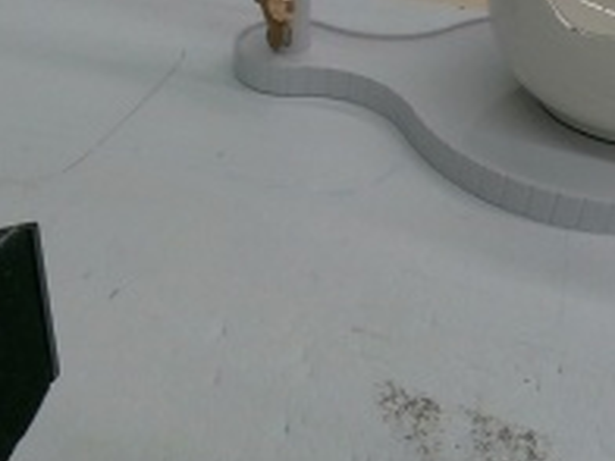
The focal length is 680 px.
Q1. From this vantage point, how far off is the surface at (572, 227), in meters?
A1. 0.265 m

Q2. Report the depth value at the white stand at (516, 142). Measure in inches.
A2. 11.2 in

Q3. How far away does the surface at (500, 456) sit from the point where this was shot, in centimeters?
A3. 19.3 cm

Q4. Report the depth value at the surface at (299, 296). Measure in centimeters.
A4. 23.8 cm

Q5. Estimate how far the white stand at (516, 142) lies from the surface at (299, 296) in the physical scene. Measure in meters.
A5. 0.118 m

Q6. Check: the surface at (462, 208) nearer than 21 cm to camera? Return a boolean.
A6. false

